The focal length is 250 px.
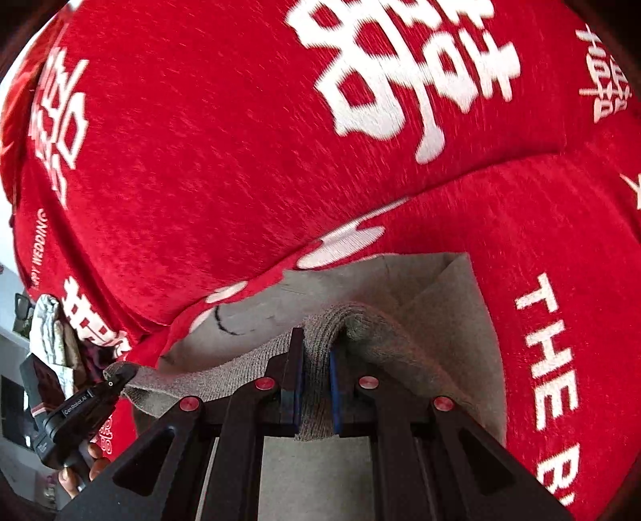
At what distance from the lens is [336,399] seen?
7.3 centimetres

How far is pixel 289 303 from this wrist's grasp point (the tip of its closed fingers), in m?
0.113

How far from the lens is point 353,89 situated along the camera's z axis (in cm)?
13.5

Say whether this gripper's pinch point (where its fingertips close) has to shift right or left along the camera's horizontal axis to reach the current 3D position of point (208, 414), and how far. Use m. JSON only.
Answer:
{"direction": "left", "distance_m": 0.036}

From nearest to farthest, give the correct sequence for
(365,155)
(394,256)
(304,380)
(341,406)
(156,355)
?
(341,406) → (304,380) → (365,155) → (394,256) → (156,355)

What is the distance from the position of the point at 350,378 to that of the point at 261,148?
170mm

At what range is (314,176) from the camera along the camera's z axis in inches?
7.48

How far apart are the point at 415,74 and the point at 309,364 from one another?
195mm

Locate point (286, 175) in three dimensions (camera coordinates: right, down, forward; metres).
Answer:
(-0.023, -0.079, 0.189)

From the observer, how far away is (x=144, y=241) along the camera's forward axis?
0.240m

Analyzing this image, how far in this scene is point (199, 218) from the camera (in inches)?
8.62

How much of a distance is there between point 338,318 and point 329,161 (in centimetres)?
12.9

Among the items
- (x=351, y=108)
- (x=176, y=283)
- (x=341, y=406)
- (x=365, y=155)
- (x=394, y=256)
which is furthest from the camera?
(x=176, y=283)

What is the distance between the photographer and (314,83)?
13.5cm

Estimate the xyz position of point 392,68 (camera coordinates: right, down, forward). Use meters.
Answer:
(0.054, -0.142, 0.120)

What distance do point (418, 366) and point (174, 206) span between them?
9.50 inches

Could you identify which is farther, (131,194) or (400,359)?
(131,194)

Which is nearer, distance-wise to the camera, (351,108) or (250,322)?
(351,108)

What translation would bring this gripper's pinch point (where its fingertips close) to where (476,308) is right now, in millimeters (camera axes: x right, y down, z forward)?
(102, -14, 2)

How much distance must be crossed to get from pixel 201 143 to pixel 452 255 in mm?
218

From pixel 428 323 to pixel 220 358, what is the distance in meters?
0.227

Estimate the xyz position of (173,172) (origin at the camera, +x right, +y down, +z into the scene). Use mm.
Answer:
(-129, -93, 185)

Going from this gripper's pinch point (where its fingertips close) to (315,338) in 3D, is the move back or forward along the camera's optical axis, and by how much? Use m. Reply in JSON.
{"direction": "back", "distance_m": 0.025}

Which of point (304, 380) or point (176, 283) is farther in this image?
point (176, 283)

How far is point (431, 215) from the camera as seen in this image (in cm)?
21.2

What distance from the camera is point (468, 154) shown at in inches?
6.68

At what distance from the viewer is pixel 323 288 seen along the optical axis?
221mm
